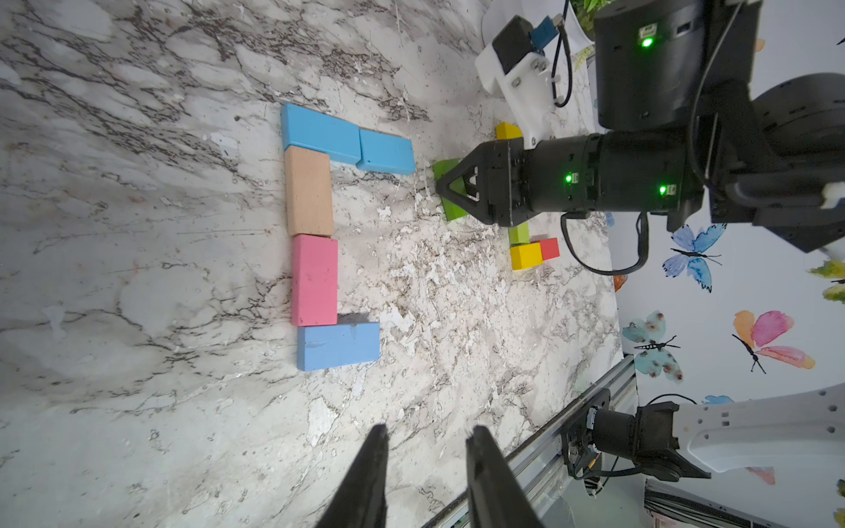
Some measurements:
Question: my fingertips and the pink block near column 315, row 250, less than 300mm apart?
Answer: Yes.

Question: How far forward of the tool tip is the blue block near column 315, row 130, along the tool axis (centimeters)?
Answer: Around 18.4cm.

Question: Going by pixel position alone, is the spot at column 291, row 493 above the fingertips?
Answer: No.

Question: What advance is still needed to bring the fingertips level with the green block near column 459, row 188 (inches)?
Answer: Around 9.6in.

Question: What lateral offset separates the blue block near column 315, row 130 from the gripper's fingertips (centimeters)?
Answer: Left by 8.4cm.

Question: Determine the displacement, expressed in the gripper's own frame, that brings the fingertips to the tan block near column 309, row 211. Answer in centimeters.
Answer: Left by 8.5cm, up by 2.5cm, forward by 14.8cm.

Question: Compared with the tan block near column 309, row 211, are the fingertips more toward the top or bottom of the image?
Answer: Bottom.

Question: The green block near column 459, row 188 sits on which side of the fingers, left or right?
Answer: Right.

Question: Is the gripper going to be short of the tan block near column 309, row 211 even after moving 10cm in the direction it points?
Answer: Yes.

